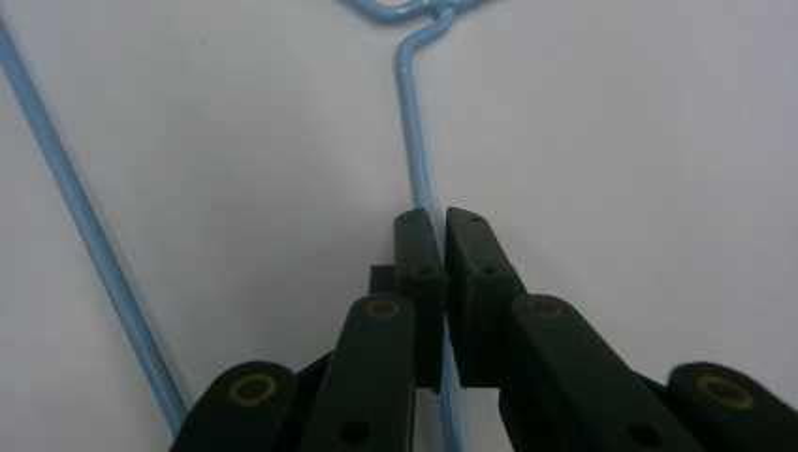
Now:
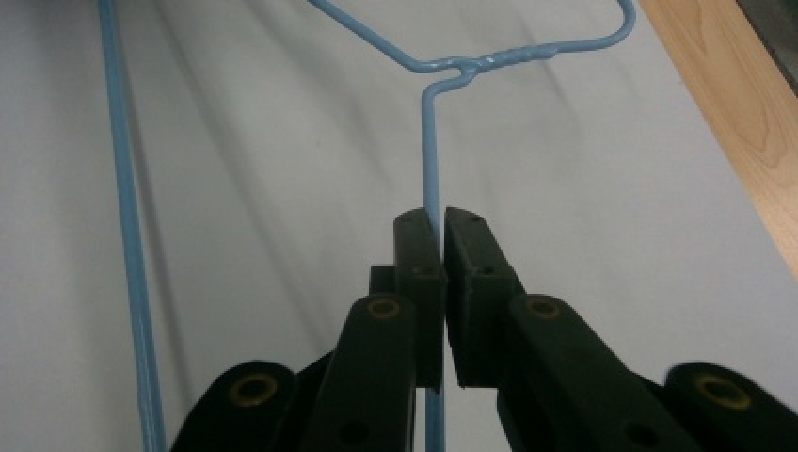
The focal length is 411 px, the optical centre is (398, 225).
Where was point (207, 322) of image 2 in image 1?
[49, 318]
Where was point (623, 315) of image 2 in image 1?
[689, 270]
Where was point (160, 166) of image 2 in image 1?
out of view
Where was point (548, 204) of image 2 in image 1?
[565, 107]
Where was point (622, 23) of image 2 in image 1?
out of view
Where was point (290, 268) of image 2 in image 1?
[168, 230]
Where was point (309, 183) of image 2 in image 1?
[192, 103]
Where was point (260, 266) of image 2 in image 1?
[123, 230]
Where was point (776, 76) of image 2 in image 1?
out of view
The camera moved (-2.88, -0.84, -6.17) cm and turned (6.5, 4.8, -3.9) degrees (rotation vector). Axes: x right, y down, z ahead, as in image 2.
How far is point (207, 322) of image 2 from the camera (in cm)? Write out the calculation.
Same point in image 1: (49, 318)
Lens distortion: small
Corrected for the turn = (49, 318) rotated by (-6.5, -4.8, 3.9) degrees = (-36, 350)
Parallax in x = -36 - 207 = -243 px
Pixels from centre = -36 - 398 = -434 px
Depth = (focal length · move right - pixels from centre · move ahead) / parallax = (411 · (-2.88) - (-434) · (-6.17)) / (-243) = (-1183.68 - 2677.78) / (-243) = -3861.46 / (-243) = 15.9 cm
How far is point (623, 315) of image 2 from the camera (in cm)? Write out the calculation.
Same point in image 1: (689, 270)
Lens distortion: small
Corrected for the turn = (689, 270) rotated by (-6.5, -4.8, 3.9) degrees = (640, 332)
Parallax in x = 640 - 623 = 17 px
Pixels from centre = 640 - 398 = 242 px
Depth = (focal length · move right - pixels from centre · move ahead) / parallax = (411 · (-2.88) - 242 · (-6.17)) / 17 = (-1183.68 - (-1493.14)) / 17 = 309.46 / 17 = 18.2 cm
